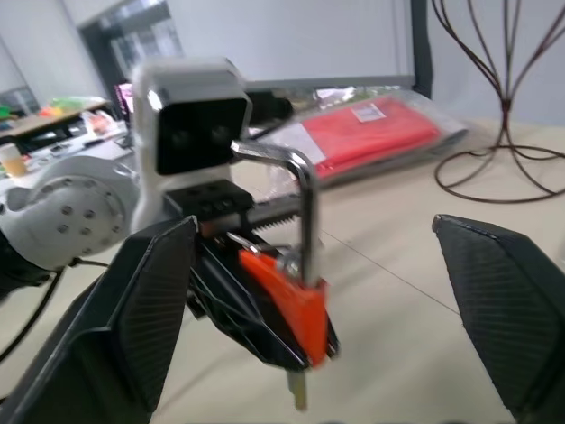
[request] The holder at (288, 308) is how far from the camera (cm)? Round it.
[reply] 11 cm.
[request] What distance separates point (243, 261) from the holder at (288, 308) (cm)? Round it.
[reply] 4 cm
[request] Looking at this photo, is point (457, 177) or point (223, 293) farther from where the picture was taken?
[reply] I think point (457, 177).
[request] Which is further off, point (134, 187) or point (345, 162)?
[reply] Point (345, 162) is deeper.
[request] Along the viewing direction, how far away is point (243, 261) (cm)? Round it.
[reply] Close to 15 cm.
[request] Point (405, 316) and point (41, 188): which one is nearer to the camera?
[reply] Point (41, 188).
